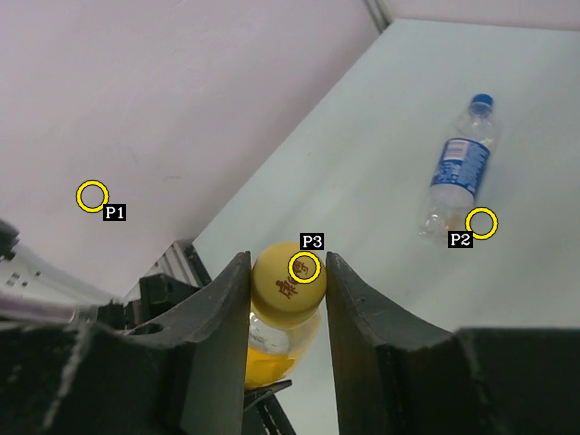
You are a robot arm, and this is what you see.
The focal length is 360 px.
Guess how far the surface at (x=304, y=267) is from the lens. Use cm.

13.9 cm

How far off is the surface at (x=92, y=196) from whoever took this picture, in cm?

74.7 cm

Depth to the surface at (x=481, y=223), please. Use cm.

47.1 cm

